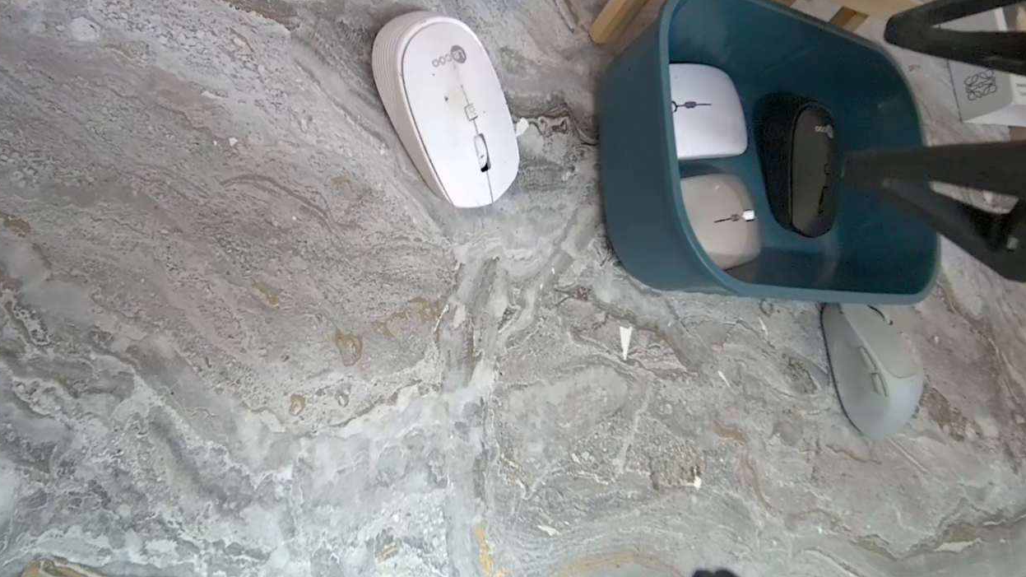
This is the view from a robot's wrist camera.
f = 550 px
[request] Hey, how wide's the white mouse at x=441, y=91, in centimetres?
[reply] 5.7 cm.
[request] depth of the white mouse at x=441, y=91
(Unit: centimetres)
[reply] 26.5 cm.
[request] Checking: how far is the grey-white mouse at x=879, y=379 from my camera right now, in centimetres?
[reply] 36.9 cm.
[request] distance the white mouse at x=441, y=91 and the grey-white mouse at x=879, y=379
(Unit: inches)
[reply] 13.6 in.
